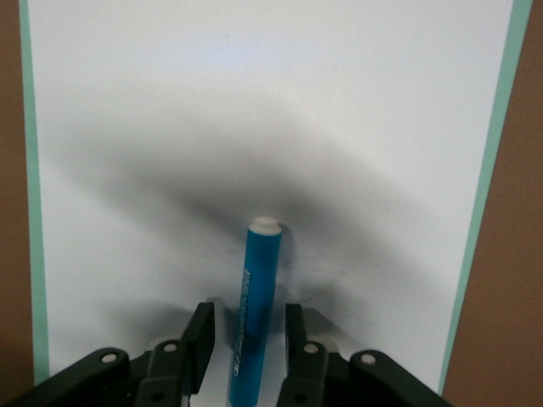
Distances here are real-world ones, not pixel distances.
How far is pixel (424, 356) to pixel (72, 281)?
18.9 centimeters.
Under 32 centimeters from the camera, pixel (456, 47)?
Yes.
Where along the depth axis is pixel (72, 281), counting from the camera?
16.7 centimeters.
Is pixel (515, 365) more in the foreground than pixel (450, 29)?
No.
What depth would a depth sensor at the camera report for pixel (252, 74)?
14.9 centimeters.
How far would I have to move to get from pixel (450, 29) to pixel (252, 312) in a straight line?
15.8 centimeters.
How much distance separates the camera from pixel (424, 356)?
17.4 centimeters.
